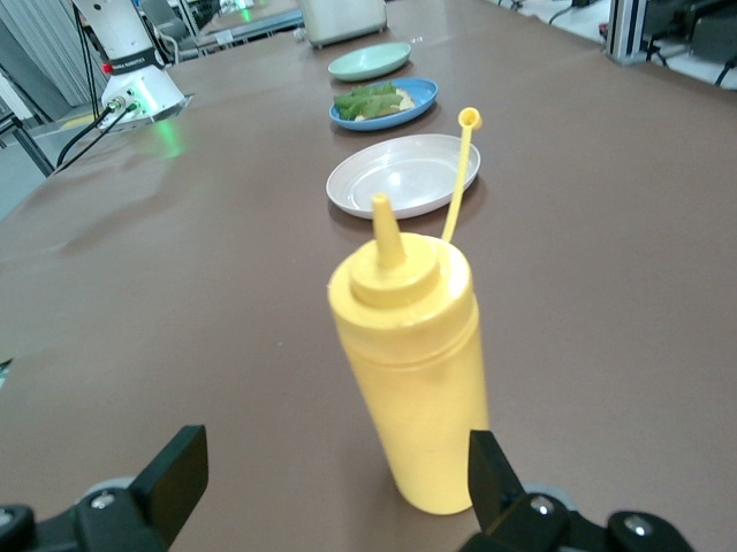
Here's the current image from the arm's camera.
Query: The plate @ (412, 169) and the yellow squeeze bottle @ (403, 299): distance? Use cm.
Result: approx 46 centimeters
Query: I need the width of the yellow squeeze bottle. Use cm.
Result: Probably around 6 centimeters.
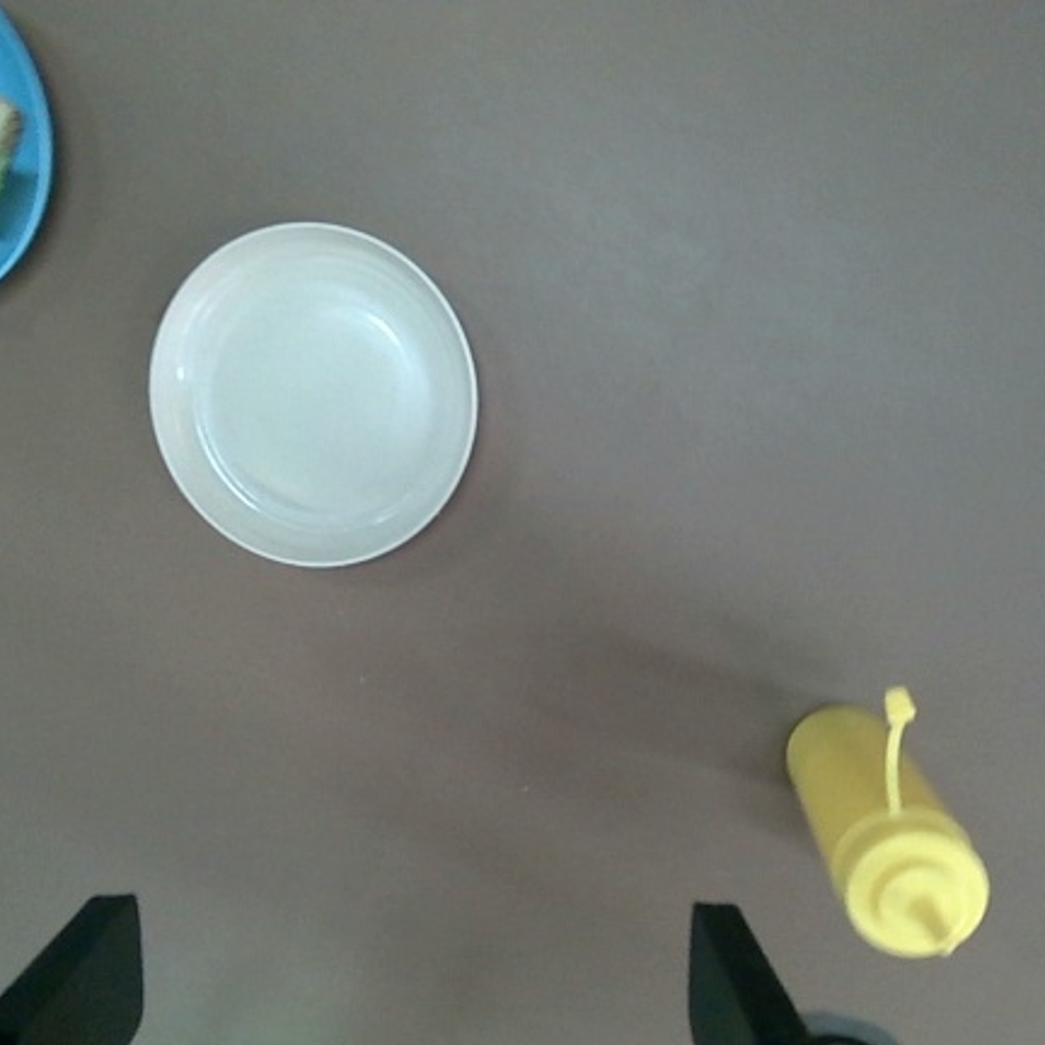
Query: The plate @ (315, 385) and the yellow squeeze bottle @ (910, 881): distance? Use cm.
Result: approx 41 centimeters
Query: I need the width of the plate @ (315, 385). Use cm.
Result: Probably around 20 centimeters.
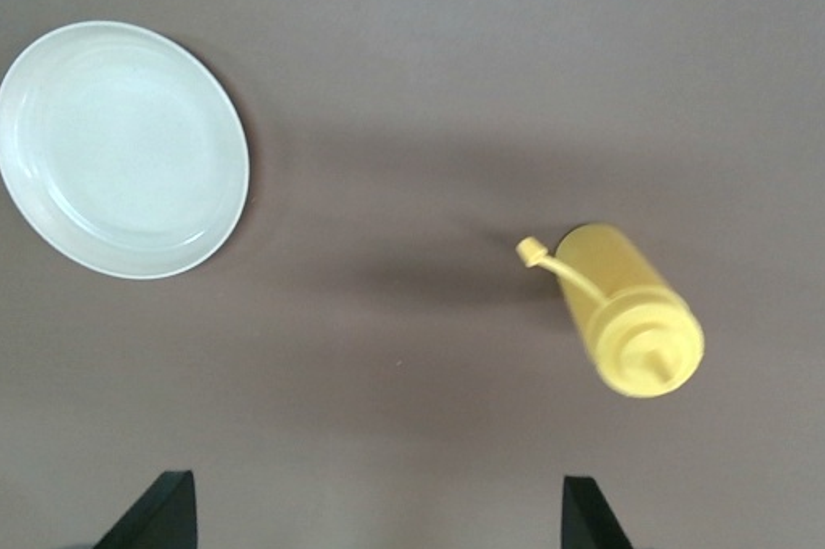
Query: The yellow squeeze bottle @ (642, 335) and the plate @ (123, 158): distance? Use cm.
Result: approx 41 centimeters
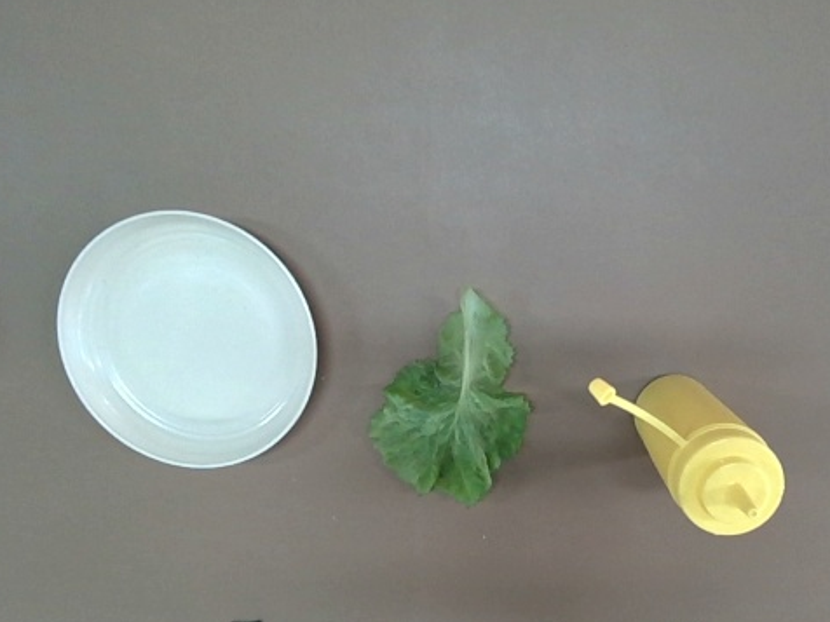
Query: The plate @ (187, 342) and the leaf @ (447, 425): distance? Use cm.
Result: approx 22 centimeters
